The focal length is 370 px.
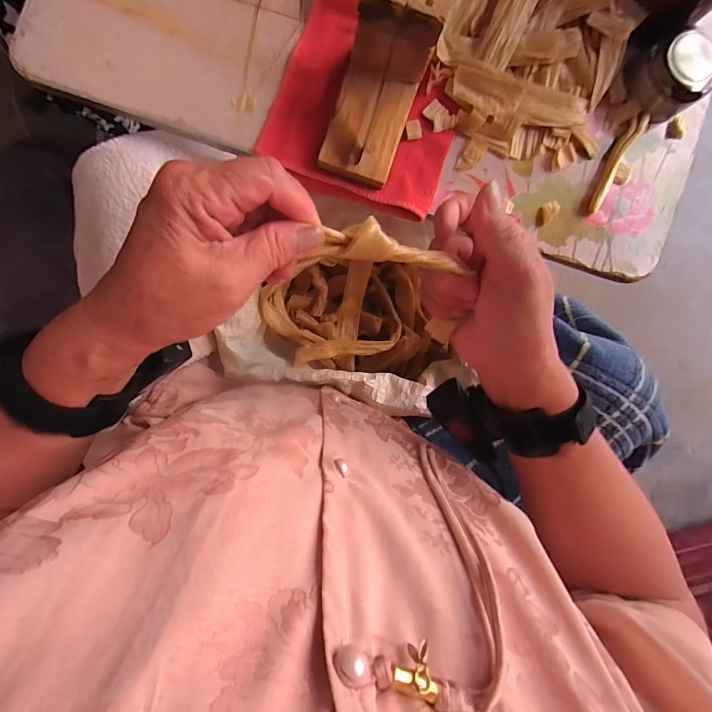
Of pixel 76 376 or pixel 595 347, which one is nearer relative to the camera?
pixel 76 376

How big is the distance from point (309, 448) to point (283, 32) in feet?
1.153

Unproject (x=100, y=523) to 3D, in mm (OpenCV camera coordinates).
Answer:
(-106, 69, 148)

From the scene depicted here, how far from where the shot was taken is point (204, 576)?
14.0 centimetres

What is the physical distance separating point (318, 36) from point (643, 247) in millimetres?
346

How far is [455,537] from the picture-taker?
0.696ft

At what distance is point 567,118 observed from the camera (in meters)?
0.325

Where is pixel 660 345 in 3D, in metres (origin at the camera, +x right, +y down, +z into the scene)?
(0.708, -0.028, 0.933)

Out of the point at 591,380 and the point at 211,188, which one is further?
the point at 591,380

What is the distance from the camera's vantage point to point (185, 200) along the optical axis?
0.151 metres

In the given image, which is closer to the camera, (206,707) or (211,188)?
(206,707)

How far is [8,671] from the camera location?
108mm

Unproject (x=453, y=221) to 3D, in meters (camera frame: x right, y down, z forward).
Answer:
(0.060, -0.086, 0.236)

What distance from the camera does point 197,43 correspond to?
0.983 feet

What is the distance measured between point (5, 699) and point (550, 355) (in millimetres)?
278

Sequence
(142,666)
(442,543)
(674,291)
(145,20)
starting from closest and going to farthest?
(142,666) < (442,543) < (145,20) < (674,291)

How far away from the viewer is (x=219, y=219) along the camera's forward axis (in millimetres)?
161

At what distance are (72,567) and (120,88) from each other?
36.2 cm

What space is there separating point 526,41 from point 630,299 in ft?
2.801

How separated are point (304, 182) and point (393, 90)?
104mm

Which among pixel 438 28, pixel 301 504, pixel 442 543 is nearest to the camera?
pixel 301 504

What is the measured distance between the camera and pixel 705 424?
893mm

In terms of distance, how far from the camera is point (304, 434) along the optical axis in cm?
23.5
